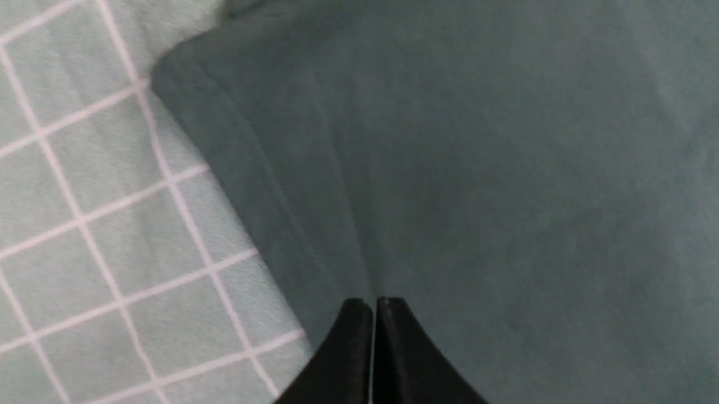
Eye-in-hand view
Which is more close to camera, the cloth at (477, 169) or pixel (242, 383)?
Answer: The cloth at (477, 169)
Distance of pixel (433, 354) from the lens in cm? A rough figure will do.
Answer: 9 cm
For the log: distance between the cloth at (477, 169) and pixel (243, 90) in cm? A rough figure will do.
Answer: 9 cm
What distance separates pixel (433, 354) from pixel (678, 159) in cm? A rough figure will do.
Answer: 14 cm
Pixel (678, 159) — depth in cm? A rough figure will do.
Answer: 18 cm
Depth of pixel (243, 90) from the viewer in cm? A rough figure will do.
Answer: 19 cm
